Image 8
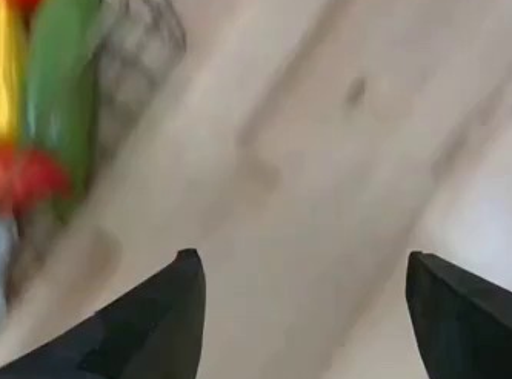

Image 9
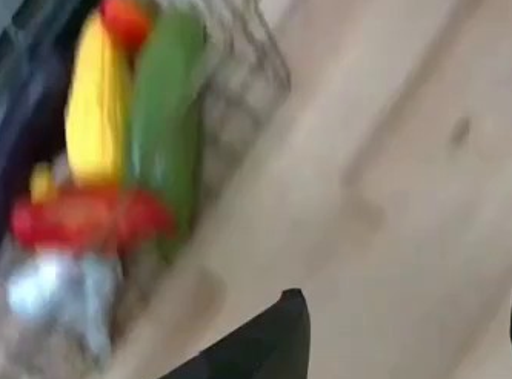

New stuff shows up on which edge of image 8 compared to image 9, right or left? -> right
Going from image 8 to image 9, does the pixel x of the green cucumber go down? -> no
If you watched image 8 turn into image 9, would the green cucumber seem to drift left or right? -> right
